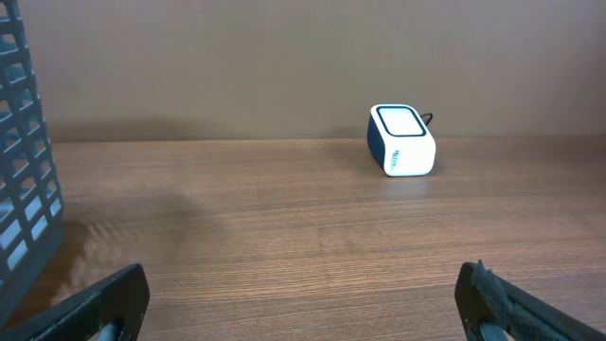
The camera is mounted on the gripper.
<question>What's the forward offset of the white barcode scanner from the fingertips along the tool axis?</question>
<answer>about 406 mm</answer>
<question>Operator check: the white barcode scanner left or right of TCP?</question>
<answer>right</answer>
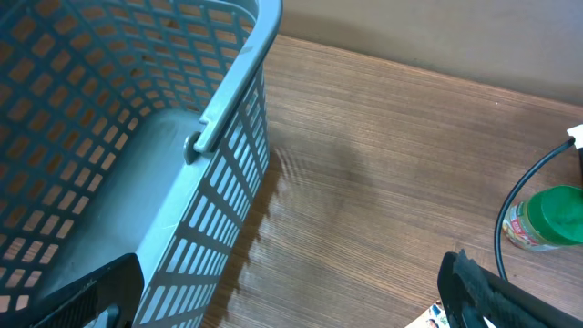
<question>What's the forward offset of the bottle from the fingertips along the tool axis?</question>
<answer>about 200 mm</answer>
<question>Operator check: the bottle left or right of TCP?</question>
<answer>right</answer>
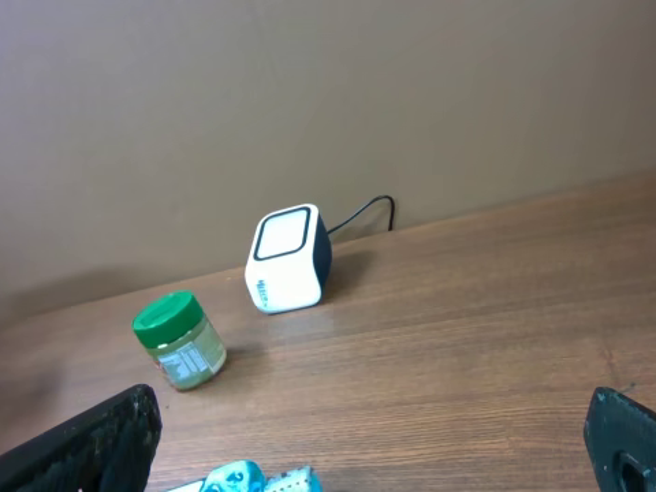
<question>What's the forward offset of the jar from the fingertips along the tool axis?</question>
<answer>about 281 mm</answer>
<question>Operator check: the jar left or right of TCP?</question>
<answer>left</answer>
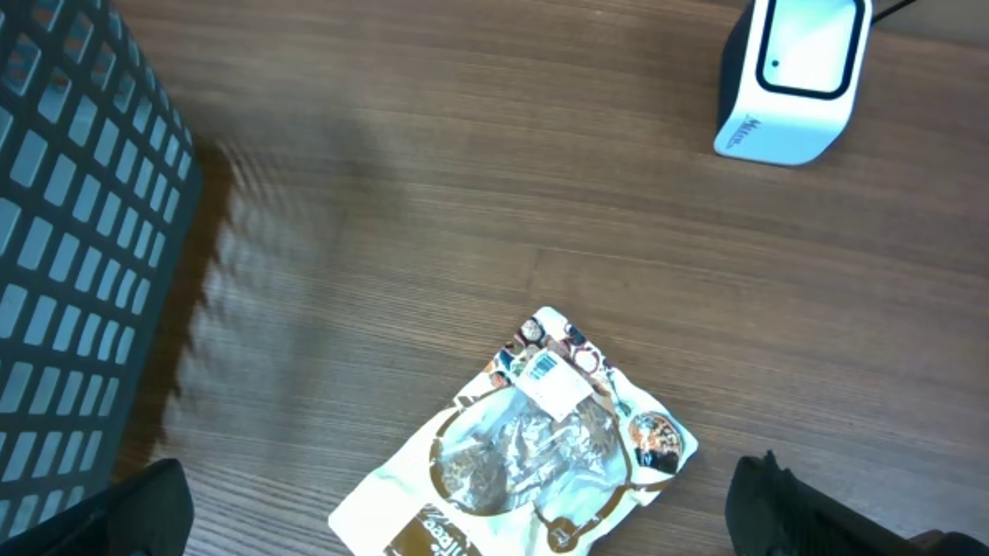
<question>What's the forward offset of the blue-grey slatted basket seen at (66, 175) from the fingertips along the tool axis?</question>
<answer>about 212 mm</answer>
<question>Operator check: the blue-grey slatted basket left or right of TCP?</question>
<answer>left</answer>
